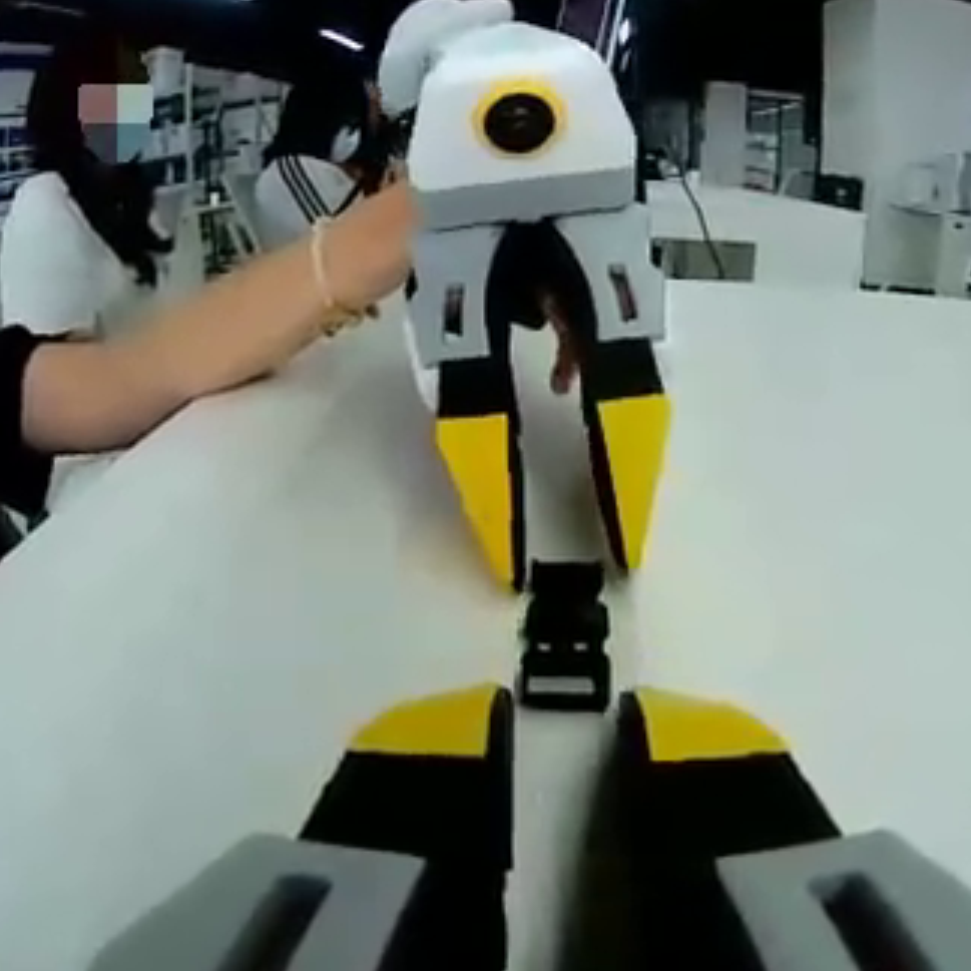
farther from camera (the white pillar at pixel column 903, row 61 vs the black plastic buckle)	The white pillar.
the black plastic buckle width across	2 centimetres.
est. distance the white pillar at pixel column 903, row 61 to the black plastic buckle at pixel column 563, row 635	540 centimetres.
